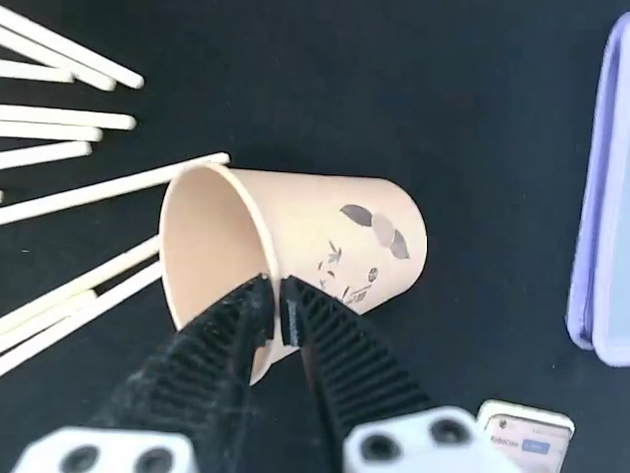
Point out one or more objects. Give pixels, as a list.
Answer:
- paper cup [340, 231]

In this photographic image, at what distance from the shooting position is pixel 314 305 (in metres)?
0.117

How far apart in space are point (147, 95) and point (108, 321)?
0.094 metres

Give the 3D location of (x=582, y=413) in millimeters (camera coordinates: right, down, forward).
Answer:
(169, 112, 289)

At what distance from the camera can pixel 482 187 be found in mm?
242

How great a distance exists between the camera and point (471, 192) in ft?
0.787

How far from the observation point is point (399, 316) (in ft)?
0.774

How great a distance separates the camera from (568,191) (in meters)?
0.262

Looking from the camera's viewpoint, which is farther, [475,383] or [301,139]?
[475,383]

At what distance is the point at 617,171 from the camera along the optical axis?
0.862 feet

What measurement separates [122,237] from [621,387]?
0.317m

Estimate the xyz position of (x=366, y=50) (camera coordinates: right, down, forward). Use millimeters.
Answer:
(24, -86, 209)

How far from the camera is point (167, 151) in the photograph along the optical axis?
186mm

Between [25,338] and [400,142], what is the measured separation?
0.601 feet

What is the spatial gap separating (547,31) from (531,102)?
0.125 ft

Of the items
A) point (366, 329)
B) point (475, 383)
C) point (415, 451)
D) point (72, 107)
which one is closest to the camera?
point (415, 451)

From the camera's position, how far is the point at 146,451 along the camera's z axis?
0.073m

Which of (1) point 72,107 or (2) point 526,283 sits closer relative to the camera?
(1) point 72,107
